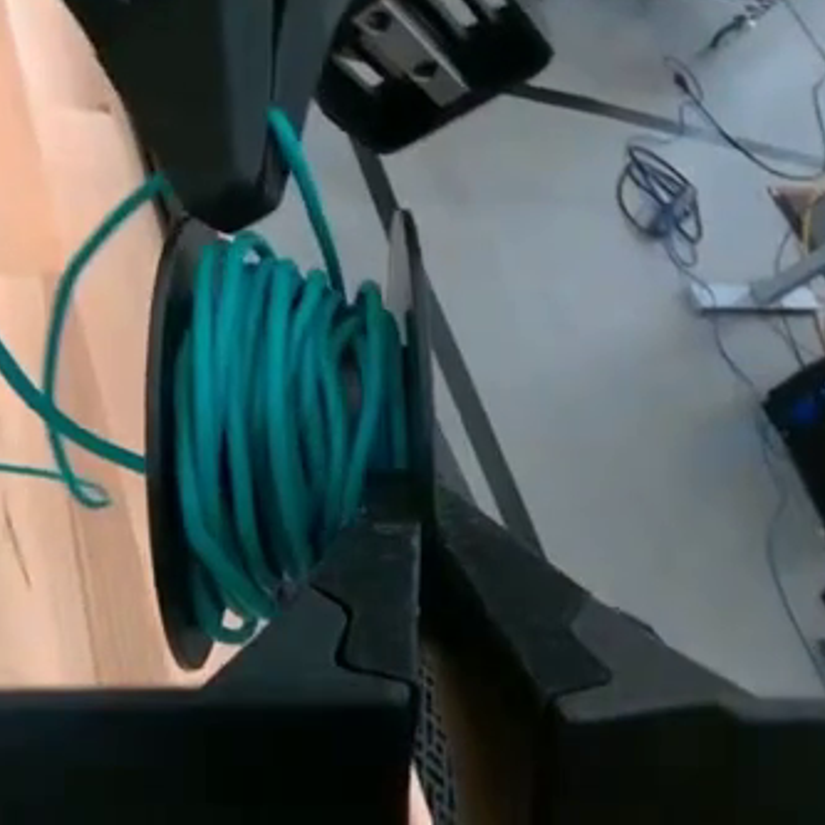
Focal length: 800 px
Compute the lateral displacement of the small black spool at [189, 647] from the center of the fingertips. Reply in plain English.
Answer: Roughly 3.4 cm to the left for the small black spool at [189, 647].
